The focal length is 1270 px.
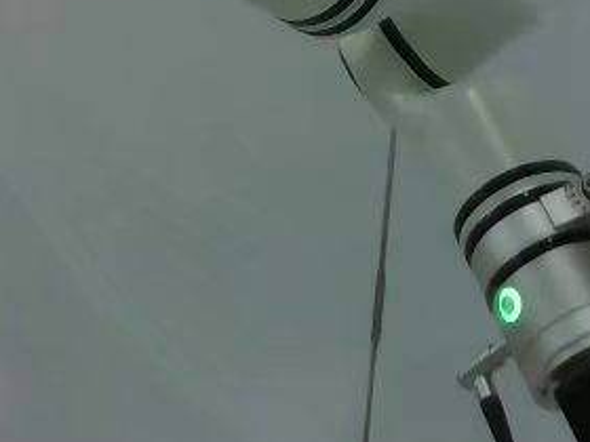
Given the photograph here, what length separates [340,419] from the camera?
0.771m

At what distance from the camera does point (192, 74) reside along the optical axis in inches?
29.21

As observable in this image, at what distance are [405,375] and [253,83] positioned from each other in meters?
0.198

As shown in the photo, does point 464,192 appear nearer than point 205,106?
Yes

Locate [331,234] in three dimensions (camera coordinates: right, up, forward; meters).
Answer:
(0.022, -0.008, 0.757)

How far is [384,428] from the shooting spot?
774 millimetres

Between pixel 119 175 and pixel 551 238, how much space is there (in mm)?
310

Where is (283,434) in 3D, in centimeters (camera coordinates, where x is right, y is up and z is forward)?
(-0.7, -13.0, 77.1)

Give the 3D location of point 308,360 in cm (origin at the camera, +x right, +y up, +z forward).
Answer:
(0.8, -8.5, 76.6)

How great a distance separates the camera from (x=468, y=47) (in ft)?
1.822

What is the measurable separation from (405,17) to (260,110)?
0.219 m

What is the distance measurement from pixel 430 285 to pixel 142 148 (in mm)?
190

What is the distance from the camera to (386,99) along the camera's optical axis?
0.576 metres

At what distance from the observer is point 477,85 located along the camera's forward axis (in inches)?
22.11

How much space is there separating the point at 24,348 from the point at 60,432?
0.056 metres

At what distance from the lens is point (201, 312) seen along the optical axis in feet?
2.490

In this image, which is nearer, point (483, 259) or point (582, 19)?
point (483, 259)

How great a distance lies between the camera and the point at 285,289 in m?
0.760

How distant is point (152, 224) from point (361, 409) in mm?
169

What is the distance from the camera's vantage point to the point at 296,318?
76.3 centimetres
